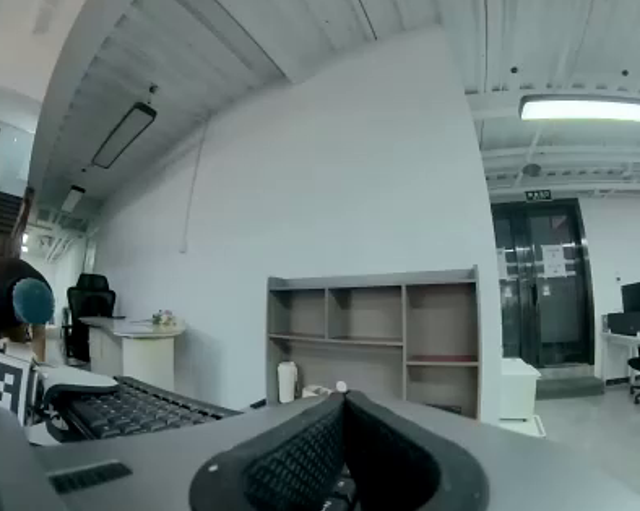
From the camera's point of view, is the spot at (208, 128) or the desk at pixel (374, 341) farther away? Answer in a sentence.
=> I think the spot at (208, 128).
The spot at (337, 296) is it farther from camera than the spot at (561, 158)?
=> nope
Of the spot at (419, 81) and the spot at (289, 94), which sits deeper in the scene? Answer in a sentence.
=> The spot at (289, 94) lies farther out.
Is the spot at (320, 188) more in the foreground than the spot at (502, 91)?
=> yep
